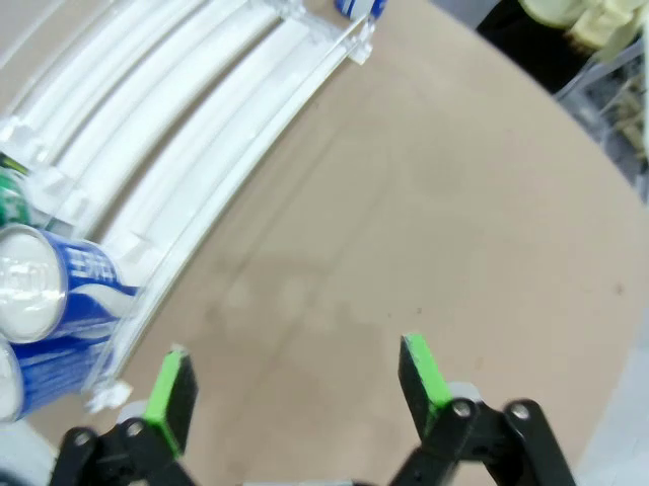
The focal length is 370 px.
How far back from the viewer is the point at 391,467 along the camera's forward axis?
0.290m

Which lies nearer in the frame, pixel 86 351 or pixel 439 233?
pixel 86 351

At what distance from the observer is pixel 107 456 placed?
78mm

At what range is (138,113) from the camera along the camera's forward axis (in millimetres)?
279

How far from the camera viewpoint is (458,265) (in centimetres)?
32.4

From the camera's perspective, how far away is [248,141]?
0.293 meters

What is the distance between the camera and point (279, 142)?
1.012 ft

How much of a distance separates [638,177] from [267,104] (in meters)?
2.414

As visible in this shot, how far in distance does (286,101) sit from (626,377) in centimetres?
53.8

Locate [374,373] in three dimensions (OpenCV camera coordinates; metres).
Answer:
(0.042, 0.104, 0.298)

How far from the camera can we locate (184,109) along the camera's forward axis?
0.288m

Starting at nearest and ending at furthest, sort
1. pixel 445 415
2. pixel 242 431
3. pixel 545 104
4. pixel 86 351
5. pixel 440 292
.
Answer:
pixel 445 415 → pixel 86 351 → pixel 242 431 → pixel 440 292 → pixel 545 104

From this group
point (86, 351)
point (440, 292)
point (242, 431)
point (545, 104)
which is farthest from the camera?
point (545, 104)

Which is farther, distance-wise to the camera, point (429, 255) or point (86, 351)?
point (429, 255)

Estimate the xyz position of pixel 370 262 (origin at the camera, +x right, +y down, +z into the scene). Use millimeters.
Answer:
(39, 11, 309)

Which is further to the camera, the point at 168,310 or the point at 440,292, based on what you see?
the point at 440,292

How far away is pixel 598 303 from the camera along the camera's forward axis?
1.165 ft

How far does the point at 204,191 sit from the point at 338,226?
114 millimetres

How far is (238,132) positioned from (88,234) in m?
0.153

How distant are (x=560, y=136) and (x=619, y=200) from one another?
135 mm

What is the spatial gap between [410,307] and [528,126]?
260mm

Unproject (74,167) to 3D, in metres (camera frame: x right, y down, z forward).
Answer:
(-0.218, -0.072, 0.262)

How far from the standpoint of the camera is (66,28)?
281 mm
